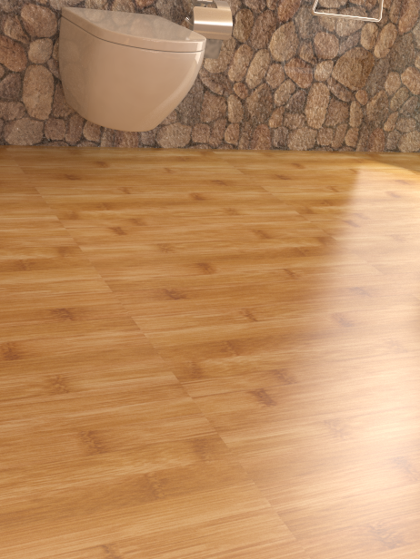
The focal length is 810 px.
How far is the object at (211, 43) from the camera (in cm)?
289.3
